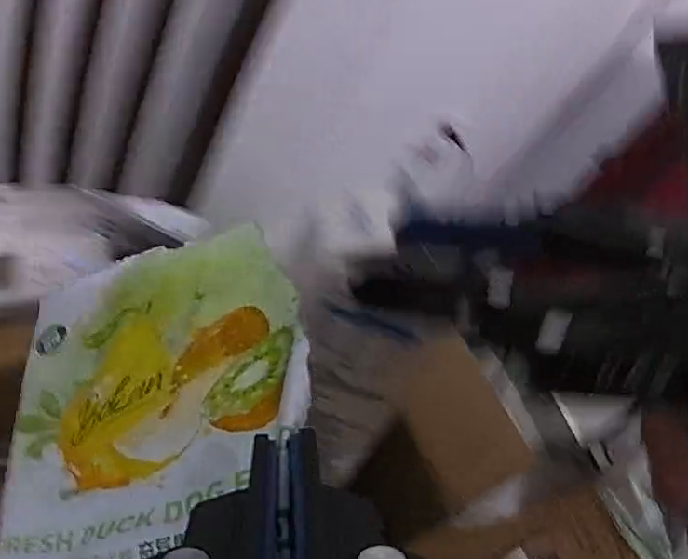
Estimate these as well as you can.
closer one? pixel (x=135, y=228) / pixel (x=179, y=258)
It looks like pixel (x=179, y=258) is nearer.
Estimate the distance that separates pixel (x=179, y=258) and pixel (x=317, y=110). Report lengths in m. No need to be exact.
Roughly 0.65 metres in a straight line.
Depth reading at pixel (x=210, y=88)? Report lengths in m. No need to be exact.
Around 0.47 metres.
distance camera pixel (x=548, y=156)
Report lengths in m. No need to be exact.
Pixel (x=548, y=156) sits about 1.22 metres away.
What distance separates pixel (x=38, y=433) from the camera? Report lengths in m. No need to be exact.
The camera is 0.16 metres from pixel (x=38, y=433).
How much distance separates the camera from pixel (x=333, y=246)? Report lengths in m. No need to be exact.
It's 0.26 metres away.
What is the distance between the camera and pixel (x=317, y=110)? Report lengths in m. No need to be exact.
I'd estimate 0.80 metres.
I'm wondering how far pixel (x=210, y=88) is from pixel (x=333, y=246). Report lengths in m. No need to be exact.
About 0.28 metres.
